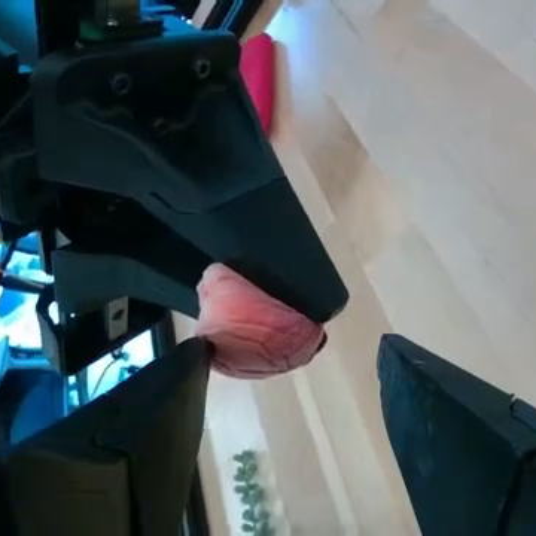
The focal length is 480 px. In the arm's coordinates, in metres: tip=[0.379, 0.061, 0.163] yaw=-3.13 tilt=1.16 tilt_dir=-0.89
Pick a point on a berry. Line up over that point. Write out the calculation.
Berry: pixel (255, 331)
Where the gripper would land: (296, 357)
Gap right in the picture ≈ -0.004 m
Gap up in the picture ≈ 0.006 m
Picture right, in the arm's axes = (cos(yaw), sin(yaw)) = (cos(-3.13), sin(-3.13)) = (-1.000, -0.012)
Picture up, in the arm's axes = (-sin(yaw), cos(yaw)) = (0.012, -1.000)
Move = gap right * picture right + gap up * picture up = -0.004 * (-1.000, -0.012) + 0.006 * (0.012, -1.000) = (0.004, -0.006) m
New position = tip + move = (0.379, 0.061) + (0.004, -0.006) = (0.383, 0.055) m
Length of the move = sqrt(0.004^2 + (-0.006)^2) = 0.007 m
Lined up before the move (within 0.02 m)? 0.007 < 0.02, so yes
